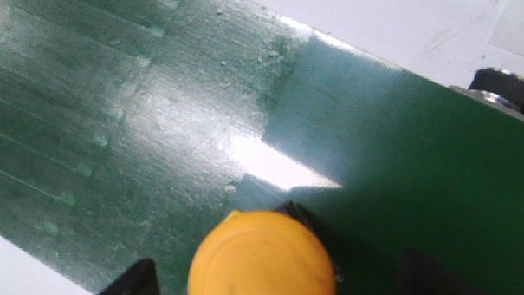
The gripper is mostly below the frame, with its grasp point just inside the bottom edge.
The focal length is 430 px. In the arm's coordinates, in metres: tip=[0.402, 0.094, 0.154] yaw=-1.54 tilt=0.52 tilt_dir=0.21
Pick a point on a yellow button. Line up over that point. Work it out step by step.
Yellow button: pixel (262, 277)
Where the gripper would land: (285, 288)
Gap right in the picture ≈ -0.006 m
Gap up in the picture ≈ 0.003 m
Picture right, in the arm's axes = (cos(yaw), sin(yaw)) = (cos(-1.54), sin(-1.54)) = (0.031, -1.000)
Picture up, in the arm's axes = (-sin(yaw), cos(yaw)) = (1.000, 0.031)
Move = gap right · picture right + gap up · picture up = -0.006 · (0.031, -1.000) + 0.003 · (1.000, 0.031) = (0.003, 0.006) m
New position = tip + move = (0.402, 0.094) + (0.003, 0.006) = (0.405, 0.100) m
Length of the move = √(0.003² + 0.006²) = 0.007 m
Lined up to begin with (within 0.02 m)? 0.007 < 0.02, so yes
